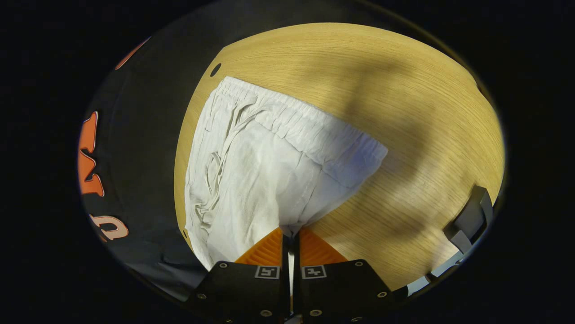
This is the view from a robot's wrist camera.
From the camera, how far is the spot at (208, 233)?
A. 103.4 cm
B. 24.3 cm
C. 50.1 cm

B. 24.3 cm

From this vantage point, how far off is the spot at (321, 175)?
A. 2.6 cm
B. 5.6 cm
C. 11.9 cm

C. 11.9 cm

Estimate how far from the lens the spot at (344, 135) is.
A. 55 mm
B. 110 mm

B. 110 mm

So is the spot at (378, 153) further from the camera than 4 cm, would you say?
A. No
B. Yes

B. Yes

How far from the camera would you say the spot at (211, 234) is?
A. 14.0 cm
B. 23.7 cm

B. 23.7 cm

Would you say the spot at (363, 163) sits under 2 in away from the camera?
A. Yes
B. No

B. No

